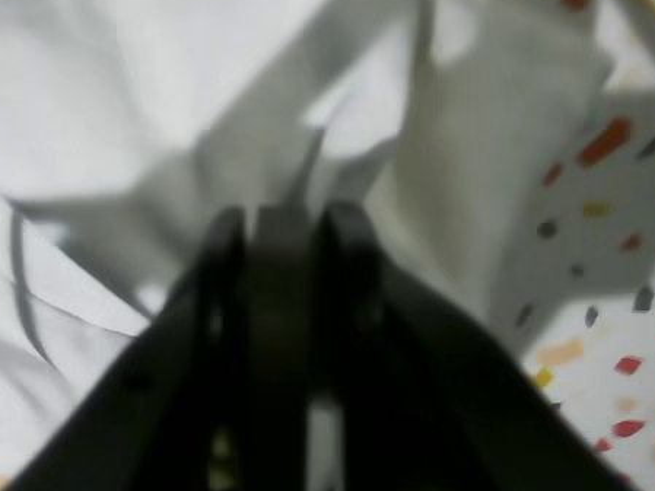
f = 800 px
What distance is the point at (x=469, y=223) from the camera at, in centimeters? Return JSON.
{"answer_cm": 27}

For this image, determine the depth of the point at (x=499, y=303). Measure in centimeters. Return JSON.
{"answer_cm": 28}

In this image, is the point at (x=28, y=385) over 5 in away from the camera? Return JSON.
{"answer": true}

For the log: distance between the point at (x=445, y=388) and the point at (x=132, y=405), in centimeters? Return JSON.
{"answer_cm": 3}

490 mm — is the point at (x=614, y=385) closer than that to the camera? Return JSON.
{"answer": true}

